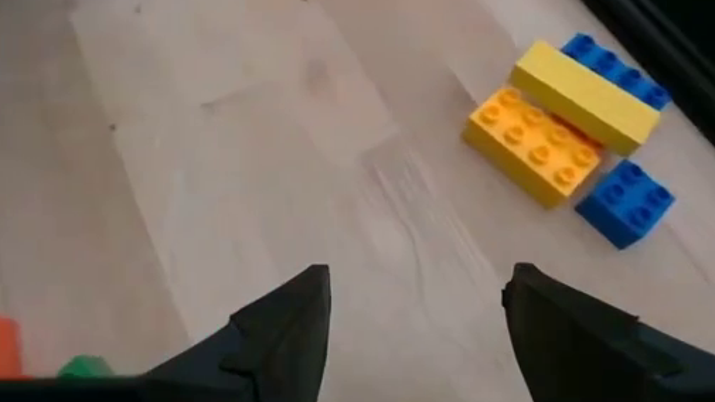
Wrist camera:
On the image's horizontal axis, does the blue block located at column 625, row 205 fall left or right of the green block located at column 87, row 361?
right

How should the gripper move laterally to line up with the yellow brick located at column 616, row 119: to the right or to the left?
right

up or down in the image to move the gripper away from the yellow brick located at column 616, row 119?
down

